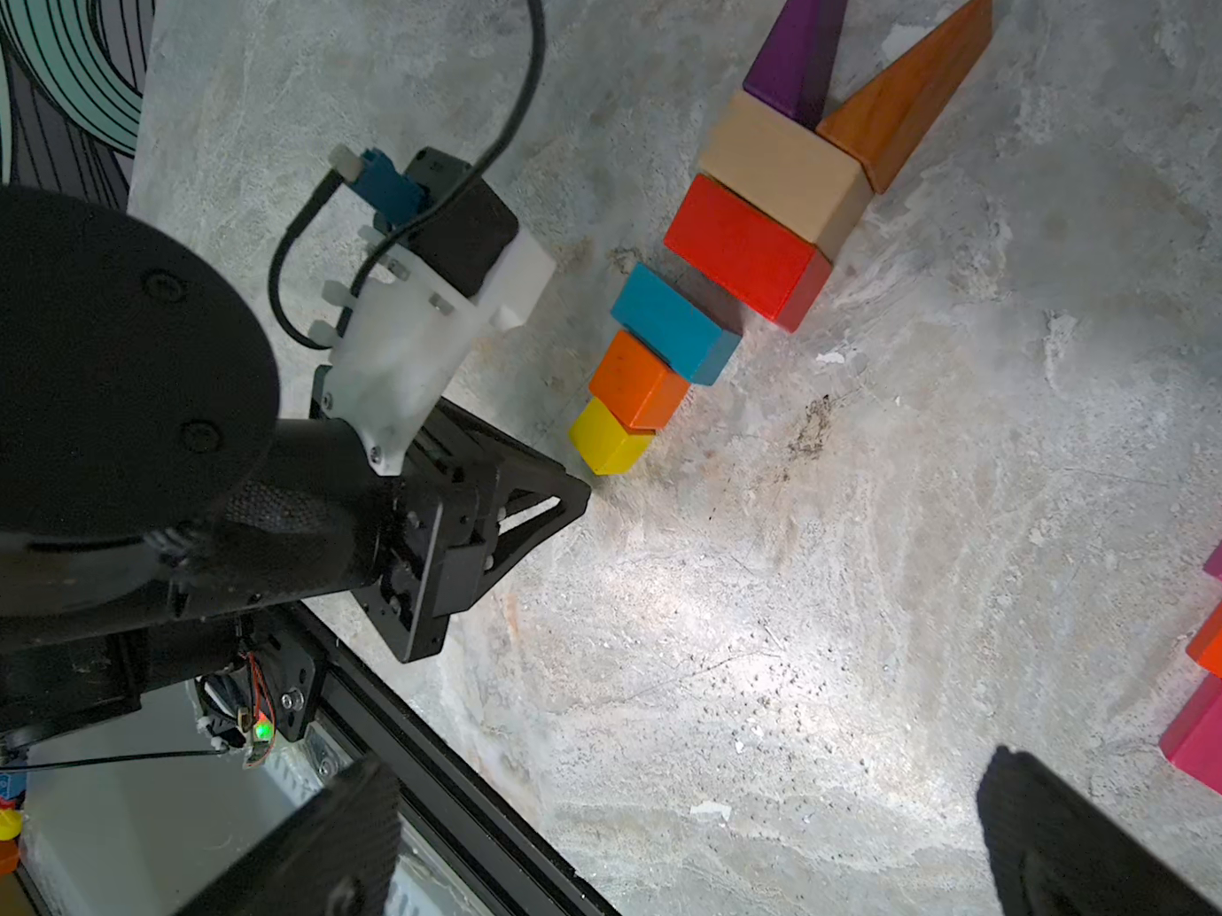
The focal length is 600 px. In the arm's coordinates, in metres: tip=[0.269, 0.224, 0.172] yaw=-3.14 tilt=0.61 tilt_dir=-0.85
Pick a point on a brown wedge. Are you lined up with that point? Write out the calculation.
Brown wedge: at (908, 89)
Spot straight below the gripper: (853, 621)
Offset right in the image ≈ 0.020 m
Offset up in the image ≈ 0.182 m
Image right, in the arm's axes = (cos(yaw), sin(yaw)) = (cos(-3.14), sin(-3.14)) = (-1.000, -0.002)
Image up, in the arm's axes = (-sin(yaw), cos(yaw)) = (0.002, -1.000)
Move = offset right × image right + offset up × image up = 0.020 × (-1.000, -0.002) + 0.182 × (0.002, -1.000) = (-0.020, -0.182) m
New position = tip + move = (0.269, 0.224) + (-0.020, -0.182) = (0.249, 0.042) m
Distance to move = √((-0.020)² + (-0.182)²) = 0.183 m
Lined up (within 0.02 m)? 0.183 ≥ 0.02, so no
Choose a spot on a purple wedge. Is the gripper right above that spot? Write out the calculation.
Purple wedge: at (800, 43)
Spot straight below the gripper: (853, 621)
Offset right in the image ≈ -0.018 m
Offset up in the image ≈ 0.207 m
Image right, in the arm's axes = (cos(yaw), sin(yaw)) = (cos(-3.14), sin(-3.14)) = (-1.000, -0.002)
Image up, in the arm's axes = (-sin(yaw), cos(yaw)) = (0.002, -1.000)
Move = offset right × image right + offset up × image up = -0.018 × (-1.000, -0.002) + 0.207 × (0.002, -1.000) = (0.018, -0.207) m
New position = tip + move = (0.269, 0.224) + (0.018, -0.207) = (0.287, 0.017) m
Distance to move = √(0.018² + (-0.207)²) = 0.208 m
Lined up (within 0.02 m)? 0.208 ≥ 0.02, so no
